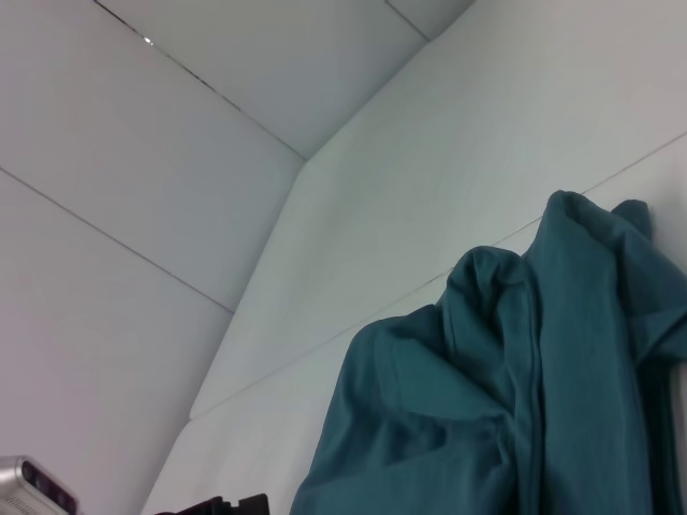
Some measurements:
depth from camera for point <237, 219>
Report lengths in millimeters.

1193 millimeters.

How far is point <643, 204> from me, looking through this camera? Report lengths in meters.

0.393 meters.

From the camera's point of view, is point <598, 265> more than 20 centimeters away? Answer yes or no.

Yes.

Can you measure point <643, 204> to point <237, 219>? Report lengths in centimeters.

88.8 centimeters.

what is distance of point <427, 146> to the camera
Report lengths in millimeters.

789 millimeters.

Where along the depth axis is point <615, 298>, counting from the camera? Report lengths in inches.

13.4 inches.

